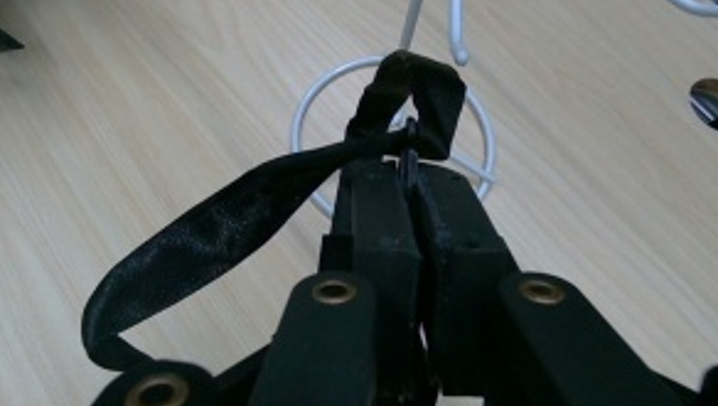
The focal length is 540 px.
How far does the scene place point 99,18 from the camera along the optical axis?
37.4 centimetres

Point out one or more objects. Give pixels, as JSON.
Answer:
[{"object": "black ribbon strap", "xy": [244, 212]}]

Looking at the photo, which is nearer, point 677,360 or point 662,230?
point 677,360

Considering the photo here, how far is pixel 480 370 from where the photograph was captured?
0.083m

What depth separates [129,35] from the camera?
37.1 cm

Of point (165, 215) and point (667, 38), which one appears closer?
point (165, 215)

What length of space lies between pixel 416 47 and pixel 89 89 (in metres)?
0.229

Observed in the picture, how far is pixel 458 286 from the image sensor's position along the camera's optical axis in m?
0.080

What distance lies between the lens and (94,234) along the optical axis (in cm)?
31.6

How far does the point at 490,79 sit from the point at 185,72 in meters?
0.216

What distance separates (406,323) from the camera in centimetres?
8.0

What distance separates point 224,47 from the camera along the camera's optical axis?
0.374 meters

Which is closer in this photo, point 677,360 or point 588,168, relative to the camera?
point 677,360

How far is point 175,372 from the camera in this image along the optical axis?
2.49 inches

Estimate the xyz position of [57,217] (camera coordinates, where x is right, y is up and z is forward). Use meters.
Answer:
(-0.180, -0.009, 0.318)

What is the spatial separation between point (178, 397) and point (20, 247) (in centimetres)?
30.5

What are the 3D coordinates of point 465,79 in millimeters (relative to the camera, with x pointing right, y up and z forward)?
(77, 89, 382)

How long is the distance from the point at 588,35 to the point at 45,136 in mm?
395
